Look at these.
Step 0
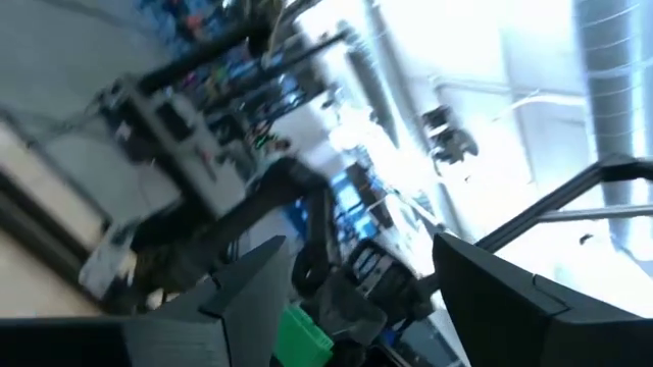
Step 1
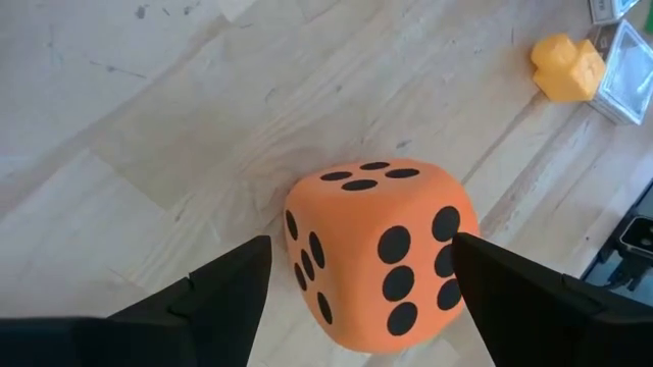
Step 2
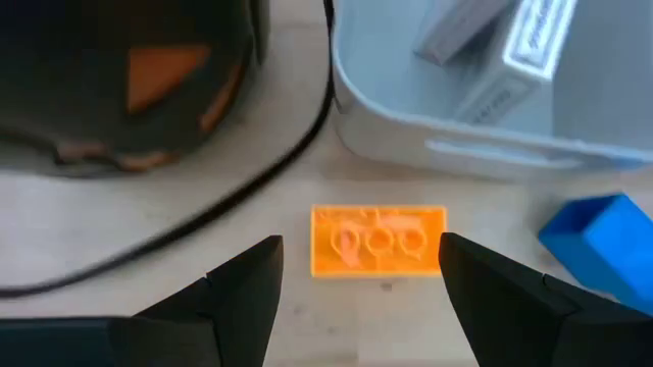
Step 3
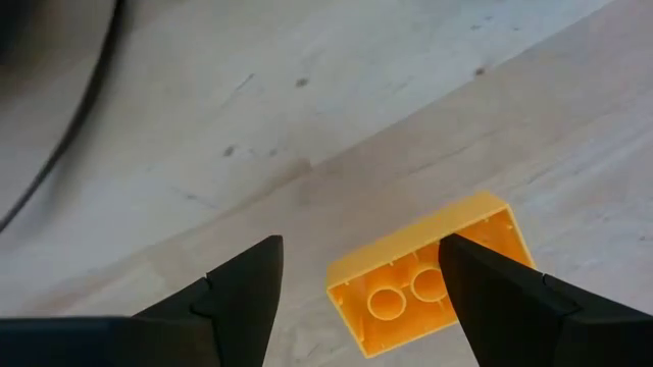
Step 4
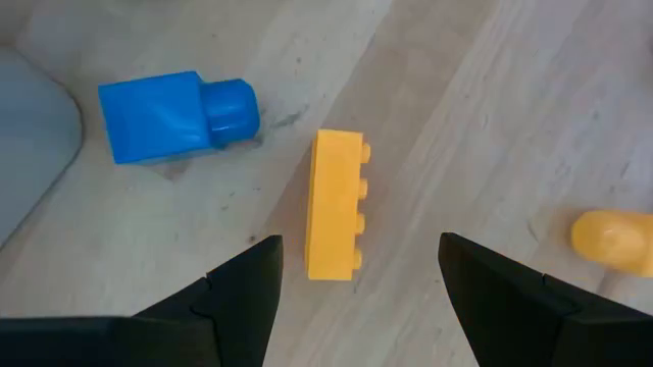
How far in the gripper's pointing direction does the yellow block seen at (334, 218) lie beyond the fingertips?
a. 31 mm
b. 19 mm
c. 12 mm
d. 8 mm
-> a. 31 mm
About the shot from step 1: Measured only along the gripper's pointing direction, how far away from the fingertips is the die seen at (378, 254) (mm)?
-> 18 mm
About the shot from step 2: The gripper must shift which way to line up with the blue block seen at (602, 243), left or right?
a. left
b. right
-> b. right
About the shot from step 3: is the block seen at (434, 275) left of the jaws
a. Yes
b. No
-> b. No
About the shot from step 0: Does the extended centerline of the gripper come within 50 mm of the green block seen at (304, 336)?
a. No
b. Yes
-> a. No
